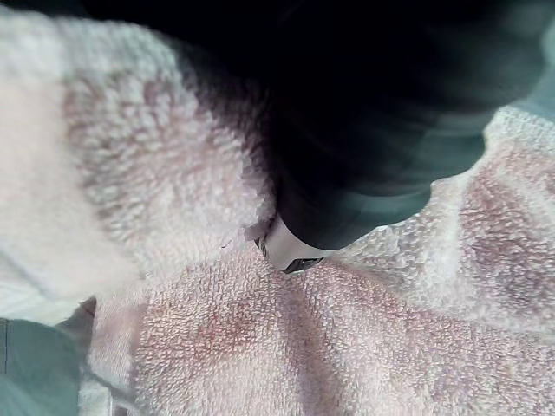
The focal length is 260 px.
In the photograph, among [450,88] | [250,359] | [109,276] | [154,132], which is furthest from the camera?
[250,359]

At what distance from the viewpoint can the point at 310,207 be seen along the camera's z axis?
0.069 meters

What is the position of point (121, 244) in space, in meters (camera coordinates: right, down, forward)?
(-0.055, 0.010, 0.089)

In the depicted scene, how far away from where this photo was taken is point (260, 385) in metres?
0.125

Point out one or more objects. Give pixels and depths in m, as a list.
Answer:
- terry cloth [226,346]: 0.130 m

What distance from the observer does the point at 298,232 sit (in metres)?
0.074

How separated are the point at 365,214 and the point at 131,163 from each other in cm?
6.3

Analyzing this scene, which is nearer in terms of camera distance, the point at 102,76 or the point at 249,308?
the point at 102,76

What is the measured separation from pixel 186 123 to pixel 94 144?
0.023 meters

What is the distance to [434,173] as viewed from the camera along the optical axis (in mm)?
62

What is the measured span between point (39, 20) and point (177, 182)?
0.136ft

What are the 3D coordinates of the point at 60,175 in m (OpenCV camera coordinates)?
(-0.058, -0.010, 0.067)

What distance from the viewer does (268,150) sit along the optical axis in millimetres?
75

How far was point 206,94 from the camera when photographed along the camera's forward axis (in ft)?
0.213

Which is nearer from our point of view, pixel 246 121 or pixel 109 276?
pixel 246 121

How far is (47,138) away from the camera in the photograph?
0.062 meters

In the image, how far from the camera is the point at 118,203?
0.244 feet

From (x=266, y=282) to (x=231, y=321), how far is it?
0.087 feet
